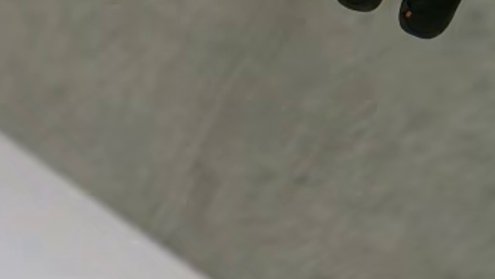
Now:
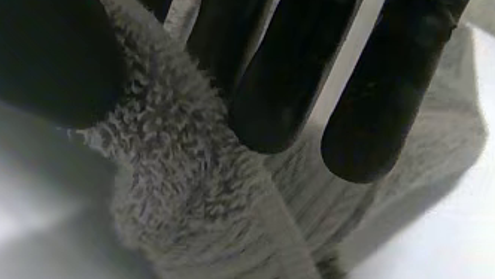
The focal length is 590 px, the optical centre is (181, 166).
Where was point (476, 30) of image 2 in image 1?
out of view
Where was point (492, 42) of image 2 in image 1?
out of view
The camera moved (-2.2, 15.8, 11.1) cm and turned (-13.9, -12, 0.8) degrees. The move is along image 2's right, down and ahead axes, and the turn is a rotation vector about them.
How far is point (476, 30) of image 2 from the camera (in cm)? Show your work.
Same point in image 1: out of view, so can't triangulate
Depth ≈ 54.2 cm
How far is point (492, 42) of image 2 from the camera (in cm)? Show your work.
Same point in image 1: out of view, so can't triangulate
Depth ≈ 52.3 cm
